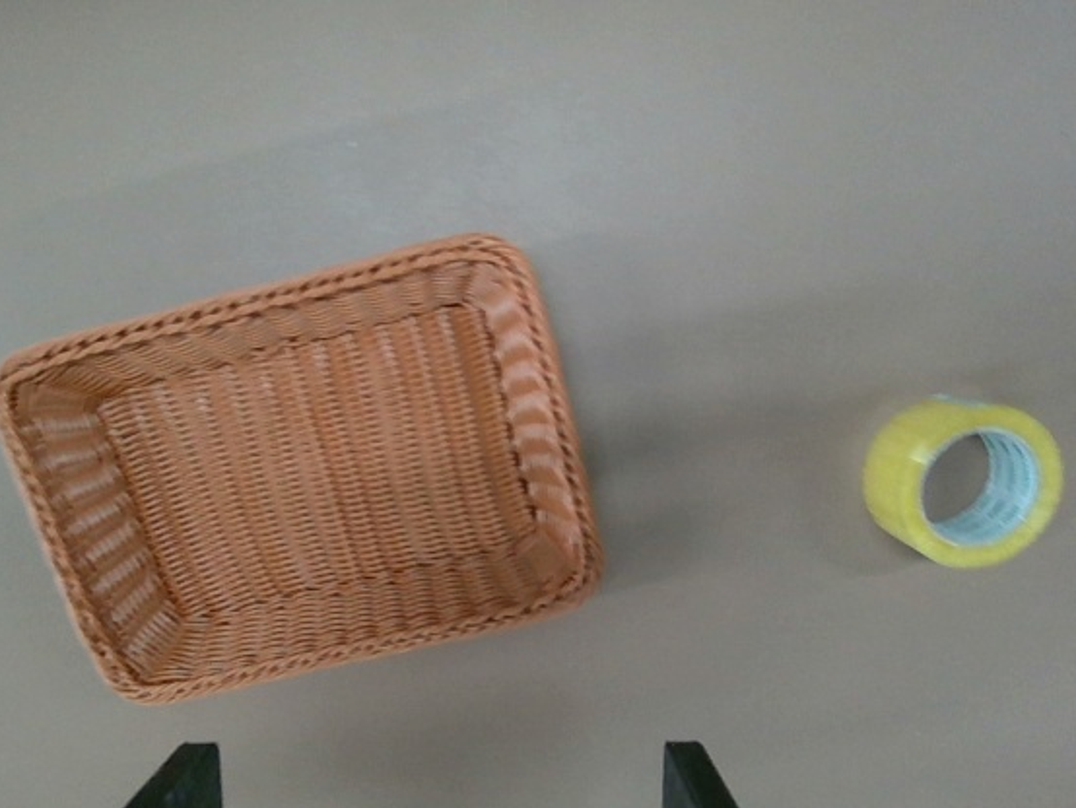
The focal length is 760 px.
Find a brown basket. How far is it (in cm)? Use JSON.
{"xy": [319, 471], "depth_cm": 53.0}
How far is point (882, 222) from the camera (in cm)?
49.8
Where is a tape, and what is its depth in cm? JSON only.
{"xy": [1010, 513], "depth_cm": 51.2}
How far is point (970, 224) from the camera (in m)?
0.499
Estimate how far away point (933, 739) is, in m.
0.581
